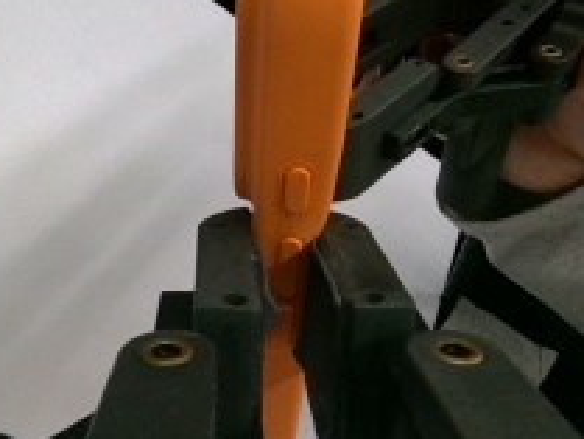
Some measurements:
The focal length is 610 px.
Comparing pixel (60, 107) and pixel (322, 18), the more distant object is pixel (60, 107).
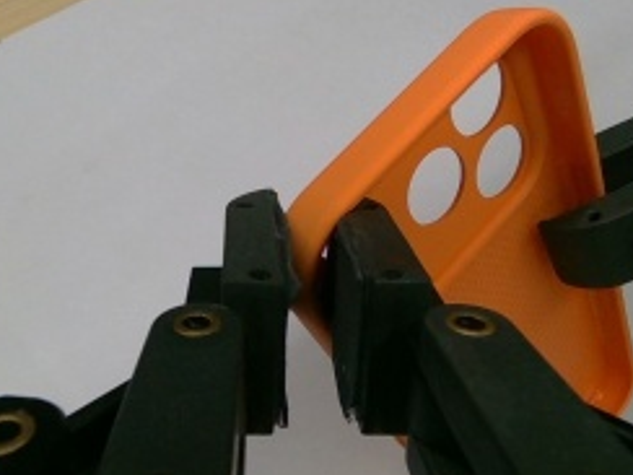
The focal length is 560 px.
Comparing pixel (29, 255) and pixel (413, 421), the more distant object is pixel (29, 255).
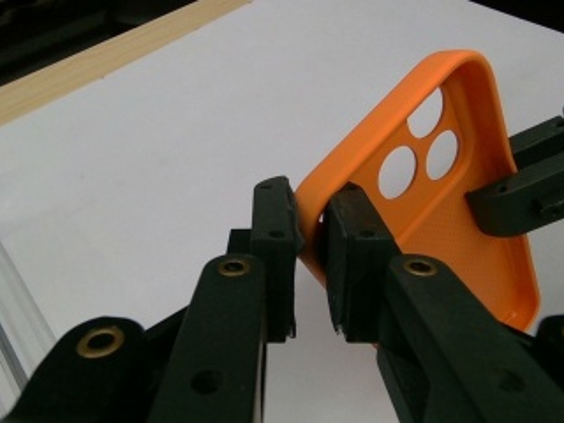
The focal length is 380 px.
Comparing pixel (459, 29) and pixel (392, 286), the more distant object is pixel (459, 29).
